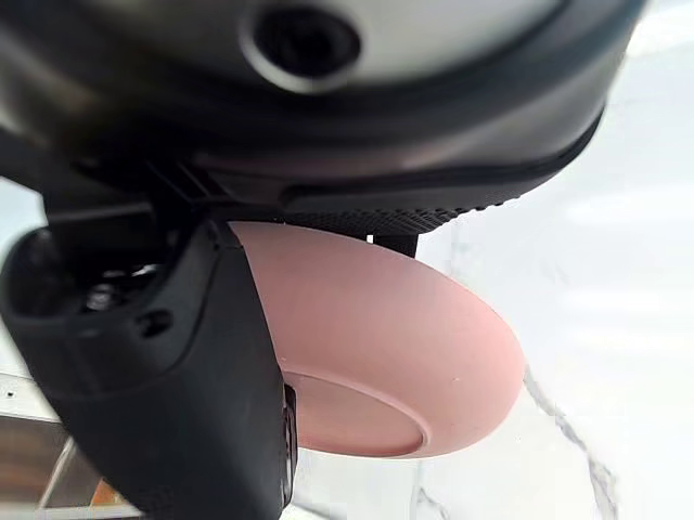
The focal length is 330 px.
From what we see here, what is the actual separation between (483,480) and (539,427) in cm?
9.1

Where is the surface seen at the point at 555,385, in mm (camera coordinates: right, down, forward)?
(245, 133, 381)

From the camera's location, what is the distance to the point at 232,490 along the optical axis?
70 millimetres

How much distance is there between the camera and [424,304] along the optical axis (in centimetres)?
9.0

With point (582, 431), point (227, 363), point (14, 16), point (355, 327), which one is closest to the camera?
point (14, 16)

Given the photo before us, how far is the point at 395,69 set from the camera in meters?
0.04

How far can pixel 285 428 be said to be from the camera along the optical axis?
0.327 ft

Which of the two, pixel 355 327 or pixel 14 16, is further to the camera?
pixel 355 327

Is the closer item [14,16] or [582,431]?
[14,16]

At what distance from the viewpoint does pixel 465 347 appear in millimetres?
97

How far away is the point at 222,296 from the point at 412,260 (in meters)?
0.05

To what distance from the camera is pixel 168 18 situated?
0.04m

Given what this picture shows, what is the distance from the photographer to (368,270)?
0.09 meters

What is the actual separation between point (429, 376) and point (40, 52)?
10.2 cm

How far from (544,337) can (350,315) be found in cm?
40.9

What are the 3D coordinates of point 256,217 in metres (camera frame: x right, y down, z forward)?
(-0.017, -0.010, 0.062)

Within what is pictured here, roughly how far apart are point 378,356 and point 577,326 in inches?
15.95

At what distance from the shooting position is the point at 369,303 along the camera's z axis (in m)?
0.09

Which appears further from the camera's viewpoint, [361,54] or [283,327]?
[283,327]

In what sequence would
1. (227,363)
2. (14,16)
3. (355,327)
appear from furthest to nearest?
(355,327) > (227,363) > (14,16)

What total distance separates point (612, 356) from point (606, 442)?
0.09 metres

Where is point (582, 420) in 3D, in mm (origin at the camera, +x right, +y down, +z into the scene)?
(258, 163, 355)

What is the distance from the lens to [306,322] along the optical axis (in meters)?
0.09
